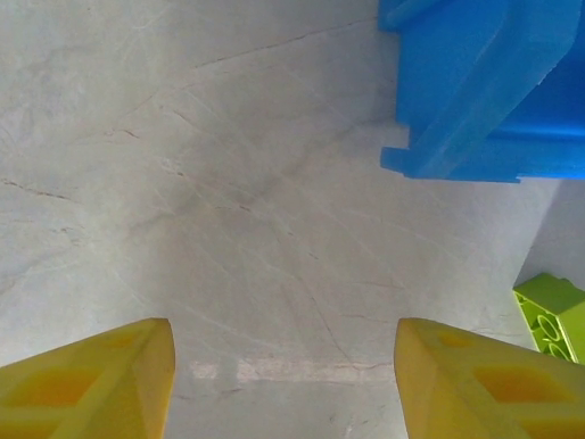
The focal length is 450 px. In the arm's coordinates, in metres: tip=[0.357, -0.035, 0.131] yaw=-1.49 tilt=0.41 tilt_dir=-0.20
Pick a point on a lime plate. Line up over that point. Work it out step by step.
Lime plate: at (566, 323)
Spot straight below the gripper: (252, 236)
Gap right in the picture ≈ 0.133 m
Gap up in the picture ≈ -0.035 m
Picture right, in the arm's axes = (cos(yaw), sin(yaw)) = (cos(-1.49), sin(-1.49)) = (0.081, -0.997)
Picture up, in the arm's axes = (-sin(yaw), cos(yaw)) = (0.997, 0.081)
Move = gap right × picture right + gap up × picture up = 0.133 × (0.081, -0.997) + (-0.035) × (0.997, 0.081) = (-0.024, -0.135) m
Goal = tip + move = (0.357, -0.035) + (-0.024, -0.135) = (0.333, -0.170) m
Length of the move = √((-0.024)² + (-0.135)²) = 0.137 m
Lined up already (within 0.02 m)? 0.137 ≥ 0.02, so no
